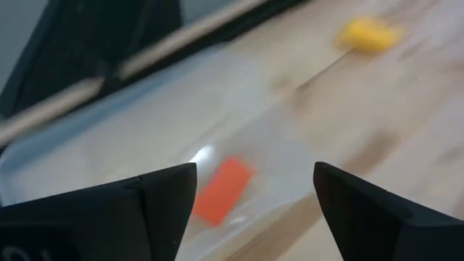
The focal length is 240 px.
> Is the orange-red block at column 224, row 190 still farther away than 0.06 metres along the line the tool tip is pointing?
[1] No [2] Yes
2
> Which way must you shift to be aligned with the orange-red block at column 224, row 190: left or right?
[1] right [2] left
2
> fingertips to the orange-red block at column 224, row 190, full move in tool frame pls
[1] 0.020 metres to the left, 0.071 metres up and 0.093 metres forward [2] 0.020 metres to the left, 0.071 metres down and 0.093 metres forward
2
